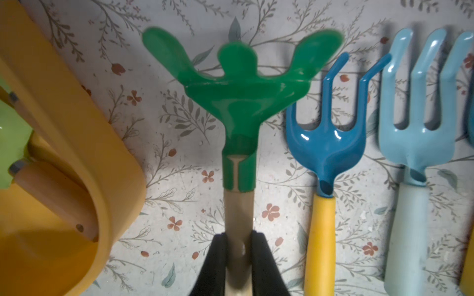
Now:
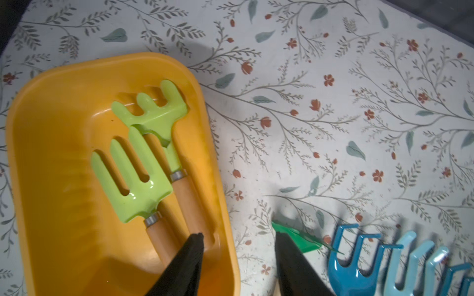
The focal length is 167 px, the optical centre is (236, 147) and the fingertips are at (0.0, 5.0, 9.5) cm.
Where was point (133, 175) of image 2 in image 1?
out of view
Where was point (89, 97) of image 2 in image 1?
out of view
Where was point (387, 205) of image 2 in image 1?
[359, 14]
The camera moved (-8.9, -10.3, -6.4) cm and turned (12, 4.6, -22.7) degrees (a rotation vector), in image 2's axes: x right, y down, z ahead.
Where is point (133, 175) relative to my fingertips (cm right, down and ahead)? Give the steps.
In image 1: out of view, so can't triangulate
Depth by eye ≈ 19.5 cm
Right of the camera ≈ -12.0 cm
Down from the camera ≈ 3.1 cm
Offset = (right, down, depth) − fingertips = (-12.0, 3.1, 19.5) − (0.0, 5.0, 9.5) = (-12.0, -1.9, 10.0) cm
Between the fingers? no
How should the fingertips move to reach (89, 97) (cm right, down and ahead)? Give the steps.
In image 1: out of view, so can't triangulate
Depth by eye ≈ 18.3 cm
Right of the camera ≈ -16.1 cm
Down from the camera ≈ -5.2 cm
Offset = (right, down, depth) − fingertips = (-16.1, -5.2, 18.3) − (0.0, 5.0, 9.5) = (-16.1, -10.2, 8.8) cm
Between the fingers? no
